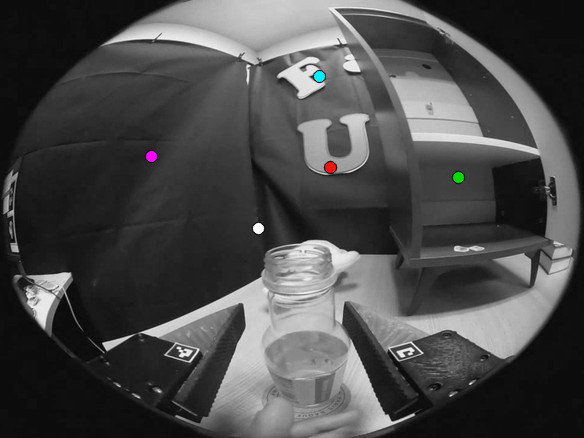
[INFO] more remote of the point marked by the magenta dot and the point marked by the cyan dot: The point marked by the cyan dot.
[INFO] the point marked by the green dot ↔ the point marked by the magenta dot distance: 96 centimeters.
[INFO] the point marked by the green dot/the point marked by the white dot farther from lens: The point marked by the white dot.
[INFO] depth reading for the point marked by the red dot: 70 centimeters.
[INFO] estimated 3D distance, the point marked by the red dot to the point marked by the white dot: 43 centimeters.
